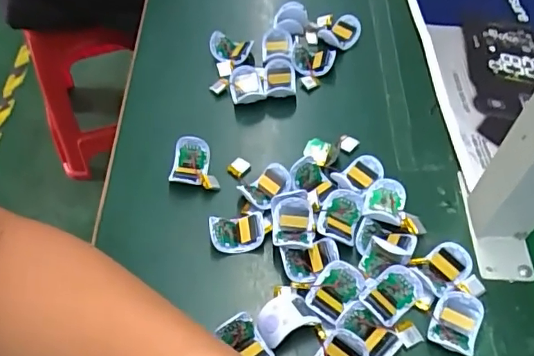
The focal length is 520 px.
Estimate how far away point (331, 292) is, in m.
0.358
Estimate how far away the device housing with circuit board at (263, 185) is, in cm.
42.4
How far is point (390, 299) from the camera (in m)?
0.356
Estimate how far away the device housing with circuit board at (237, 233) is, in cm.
40.5
